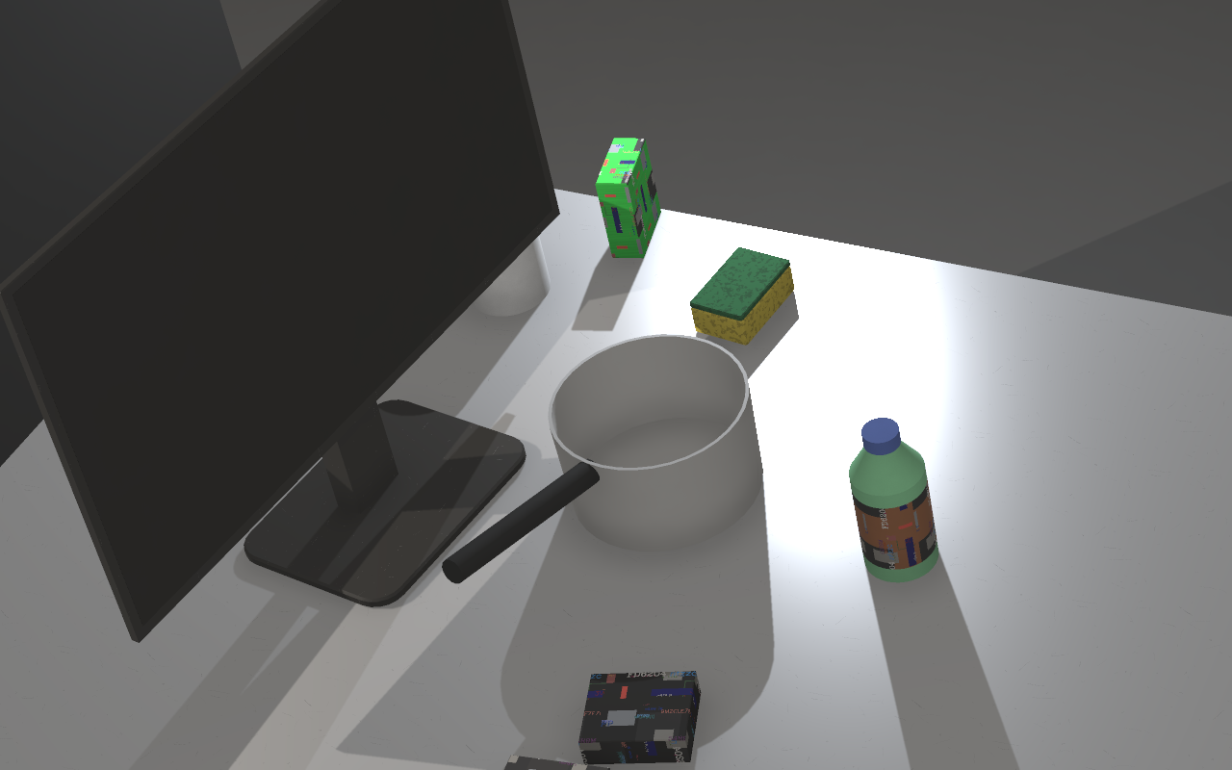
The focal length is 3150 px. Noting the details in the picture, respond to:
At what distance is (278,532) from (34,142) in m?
0.468

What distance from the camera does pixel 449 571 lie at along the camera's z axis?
2475 mm

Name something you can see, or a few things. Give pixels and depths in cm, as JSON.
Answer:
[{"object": "bottle", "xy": [892, 505], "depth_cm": 248.3}, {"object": "sponge", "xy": [742, 295], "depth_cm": 279.5}]

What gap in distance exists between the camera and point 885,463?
8.111 feet

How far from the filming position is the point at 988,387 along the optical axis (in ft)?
8.847

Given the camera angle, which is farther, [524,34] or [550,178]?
[524,34]

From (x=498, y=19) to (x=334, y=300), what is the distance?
11.26 inches

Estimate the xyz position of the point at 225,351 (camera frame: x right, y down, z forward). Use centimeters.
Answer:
(-30.8, -2.6, 248.4)

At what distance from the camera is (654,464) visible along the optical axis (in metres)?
2.694

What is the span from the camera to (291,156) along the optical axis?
248.7 centimetres

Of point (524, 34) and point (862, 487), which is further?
point (524, 34)

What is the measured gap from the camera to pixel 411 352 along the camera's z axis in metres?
2.687

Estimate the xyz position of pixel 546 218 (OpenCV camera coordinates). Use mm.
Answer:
(-62, -149, 2802)

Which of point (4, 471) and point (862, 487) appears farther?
point (4, 471)

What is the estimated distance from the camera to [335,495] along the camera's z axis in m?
2.709

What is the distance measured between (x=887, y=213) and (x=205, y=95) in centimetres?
108.9

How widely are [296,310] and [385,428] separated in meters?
0.266

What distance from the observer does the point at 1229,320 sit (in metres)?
2.705
